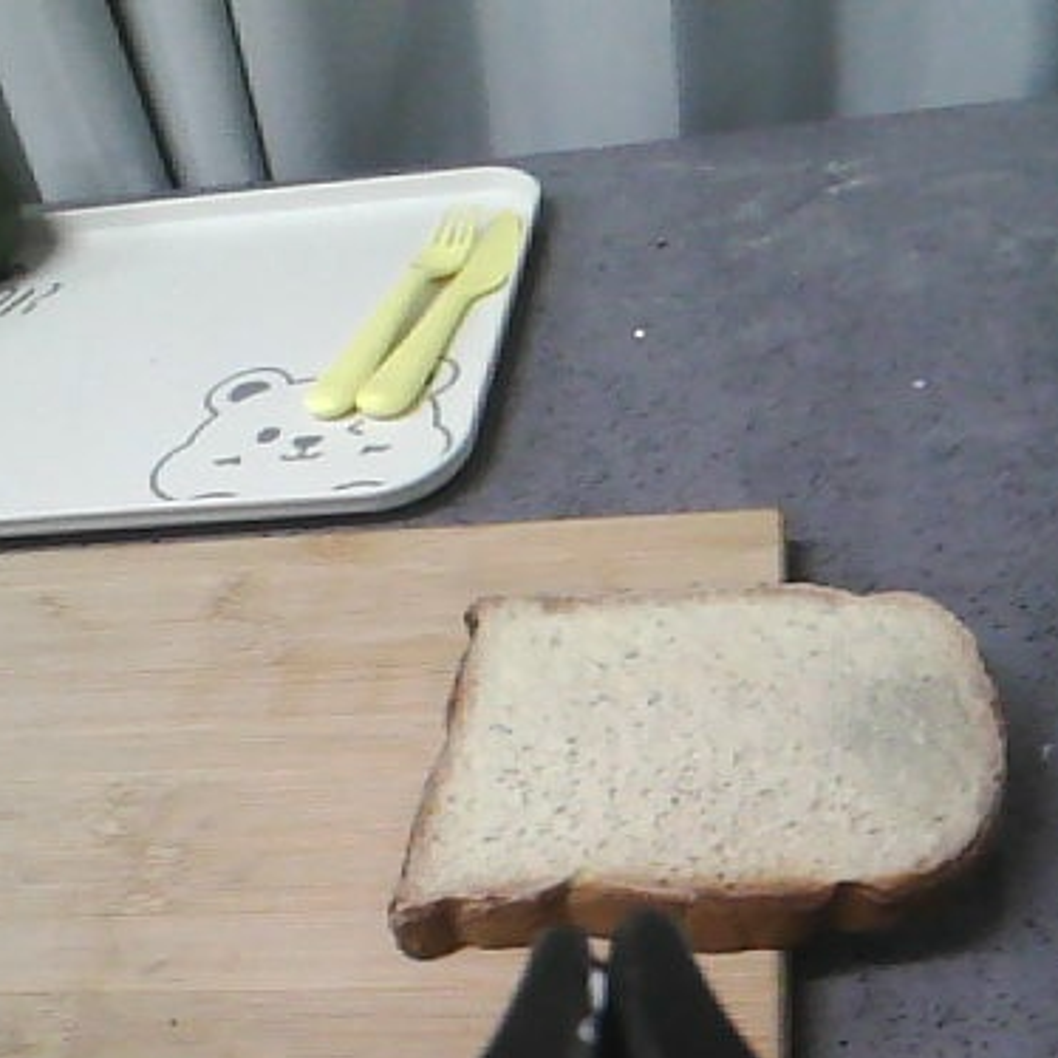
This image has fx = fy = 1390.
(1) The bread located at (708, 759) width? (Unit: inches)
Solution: 5.4 inches
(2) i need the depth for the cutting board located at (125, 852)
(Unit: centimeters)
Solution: 36.3 centimeters
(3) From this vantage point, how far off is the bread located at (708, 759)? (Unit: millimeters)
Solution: 333 millimeters
